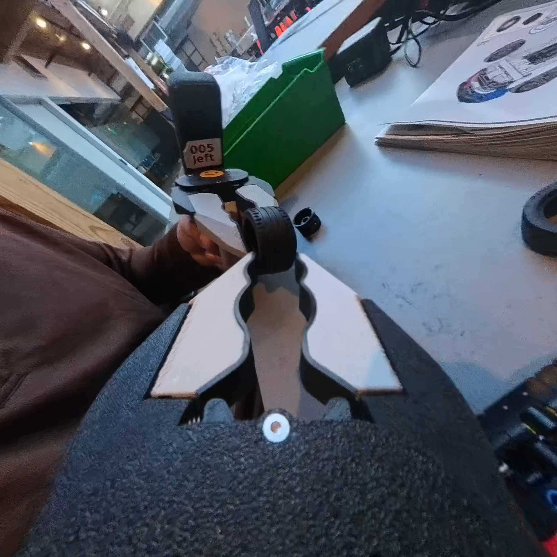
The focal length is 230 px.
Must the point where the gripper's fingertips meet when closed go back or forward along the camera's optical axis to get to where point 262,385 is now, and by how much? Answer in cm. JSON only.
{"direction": "forward", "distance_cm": 6.9}

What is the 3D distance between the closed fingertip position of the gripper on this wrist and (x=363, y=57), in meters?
0.475

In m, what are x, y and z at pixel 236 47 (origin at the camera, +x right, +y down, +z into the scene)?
(-0.814, -4.511, 4.568)

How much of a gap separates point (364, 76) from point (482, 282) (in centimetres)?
46.7

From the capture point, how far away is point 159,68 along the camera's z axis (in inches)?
178.65

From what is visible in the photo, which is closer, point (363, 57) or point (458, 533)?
point (458, 533)

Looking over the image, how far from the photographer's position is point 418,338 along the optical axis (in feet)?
0.530

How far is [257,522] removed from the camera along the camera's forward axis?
39 millimetres

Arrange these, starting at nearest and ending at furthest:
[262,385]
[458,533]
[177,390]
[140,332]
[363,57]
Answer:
[458,533] → [177,390] → [262,385] → [140,332] → [363,57]

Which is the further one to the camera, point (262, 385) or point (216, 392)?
point (262, 385)

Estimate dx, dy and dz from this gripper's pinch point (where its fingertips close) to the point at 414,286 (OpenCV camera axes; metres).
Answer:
(0.106, 0.020, 0.029)

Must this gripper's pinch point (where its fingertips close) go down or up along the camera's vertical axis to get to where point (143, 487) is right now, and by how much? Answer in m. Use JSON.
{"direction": "down", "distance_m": 0.052}

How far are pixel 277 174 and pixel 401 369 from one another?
1.339 ft

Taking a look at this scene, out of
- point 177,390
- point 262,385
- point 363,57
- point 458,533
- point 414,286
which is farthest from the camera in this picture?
point 363,57

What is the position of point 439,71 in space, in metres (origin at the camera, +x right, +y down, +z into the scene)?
(0.212, -0.272, 0.307)

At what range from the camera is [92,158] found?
354.7cm

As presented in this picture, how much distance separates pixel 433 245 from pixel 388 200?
0.259 feet

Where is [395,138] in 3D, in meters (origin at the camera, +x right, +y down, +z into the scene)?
(0.135, -0.161, 0.269)

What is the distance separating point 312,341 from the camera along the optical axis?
7.8 cm

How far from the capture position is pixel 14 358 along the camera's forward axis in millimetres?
192

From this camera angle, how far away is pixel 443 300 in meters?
0.164

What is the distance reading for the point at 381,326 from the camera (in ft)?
0.274

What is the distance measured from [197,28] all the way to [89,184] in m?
3.949

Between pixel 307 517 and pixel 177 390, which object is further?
pixel 177 390

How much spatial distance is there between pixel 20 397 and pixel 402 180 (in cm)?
38.9

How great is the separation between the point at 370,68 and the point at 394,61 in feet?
0.128

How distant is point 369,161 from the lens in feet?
0.987
